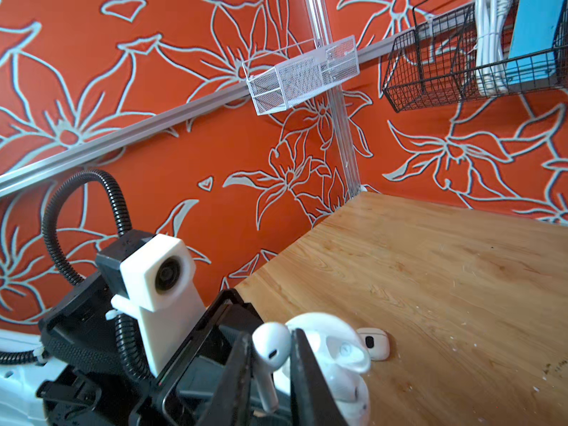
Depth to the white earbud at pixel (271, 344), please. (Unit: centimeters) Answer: 8.7 centimeters
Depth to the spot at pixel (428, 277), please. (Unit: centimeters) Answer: 48.1 centimeters
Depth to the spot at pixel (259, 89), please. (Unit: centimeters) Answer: 57.1 centimeters
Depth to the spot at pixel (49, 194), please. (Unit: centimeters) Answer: 43.9 centimeters
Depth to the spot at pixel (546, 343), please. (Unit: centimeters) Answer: 34.0 centimeters
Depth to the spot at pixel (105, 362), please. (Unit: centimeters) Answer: 16.7 centimeters
